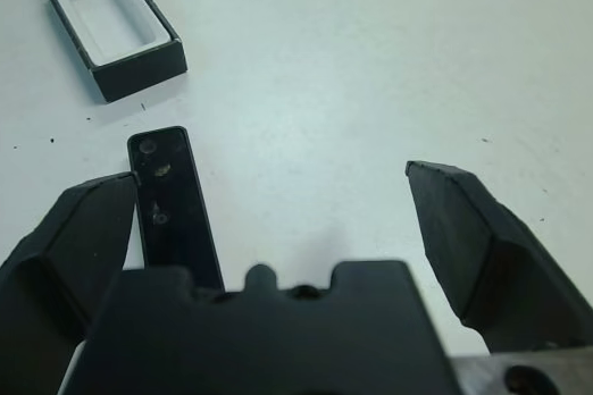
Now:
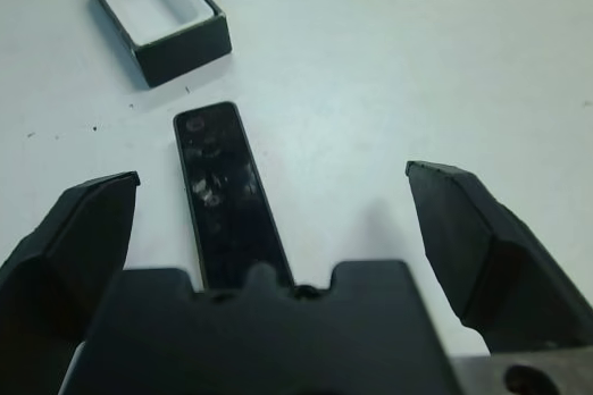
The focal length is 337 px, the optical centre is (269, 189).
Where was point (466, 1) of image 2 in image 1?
[400, 38]
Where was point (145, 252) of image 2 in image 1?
hidden
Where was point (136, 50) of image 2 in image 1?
[94, 70]
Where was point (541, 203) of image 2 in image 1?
hidden
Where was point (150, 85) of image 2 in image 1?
[107, 100]
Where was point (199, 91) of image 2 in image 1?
[154, 109]
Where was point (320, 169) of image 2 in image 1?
[259, 190]
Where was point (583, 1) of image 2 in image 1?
[501, 44]
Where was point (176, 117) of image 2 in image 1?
[130, 138]
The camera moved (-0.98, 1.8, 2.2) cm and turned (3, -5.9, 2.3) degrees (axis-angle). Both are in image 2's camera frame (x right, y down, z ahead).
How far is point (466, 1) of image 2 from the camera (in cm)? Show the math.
Same point in image 1: (400, 38)
Lens distortion: small
Corrected for the turn = (400, 38) rotated by (-3, 5.9, -2.3) degrees = (432, 47)
Shift in y = 47 - 1 = 46 px
Pixels from centre = 47 - 189 = -142 px
Depth = (focal length × move down - pixels from centre × move ahead) / shift = (337 × 1.8 - (-142) × 2.2) / 46 = (606.6 - (-312.4)) / 46 = 919 / 46 = 20.0 cm
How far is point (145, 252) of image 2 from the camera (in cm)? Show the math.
Same point in image 1: hidden, so can't triangulate
Depth ≈ 13.2 cm
